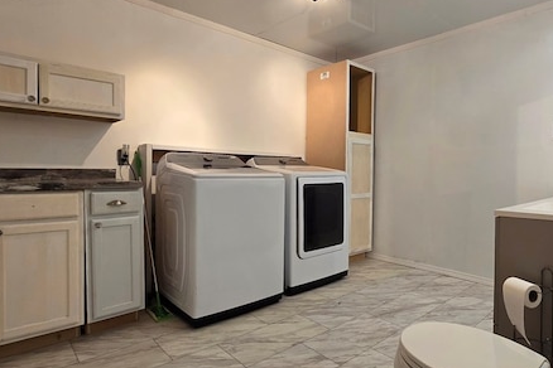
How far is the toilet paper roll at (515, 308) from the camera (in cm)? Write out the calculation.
Opposite edges: (537, 285), (524, 341)
Physical size ≈ 20.7 cm
Apparent size = √((537 − 524)² + (341 − 285)²) = 57 px
Focal length ≈ 340 px
Distance = focal length × physical size / apparent size = 340 × 20.7 / 57 = 123.5 cm
